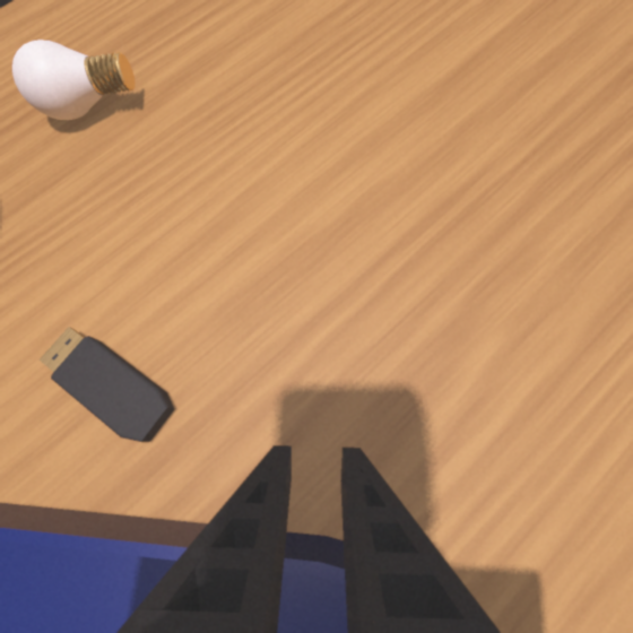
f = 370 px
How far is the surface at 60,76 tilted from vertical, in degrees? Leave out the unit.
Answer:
36
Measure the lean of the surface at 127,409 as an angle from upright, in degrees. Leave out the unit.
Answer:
90
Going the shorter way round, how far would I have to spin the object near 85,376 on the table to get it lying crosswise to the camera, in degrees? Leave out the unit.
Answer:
34
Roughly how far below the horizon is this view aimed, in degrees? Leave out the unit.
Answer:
70
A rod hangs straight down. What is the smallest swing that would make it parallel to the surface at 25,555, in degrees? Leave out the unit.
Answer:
90
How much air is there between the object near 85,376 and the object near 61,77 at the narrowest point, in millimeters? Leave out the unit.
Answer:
95
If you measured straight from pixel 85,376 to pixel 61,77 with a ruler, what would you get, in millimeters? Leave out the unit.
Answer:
120
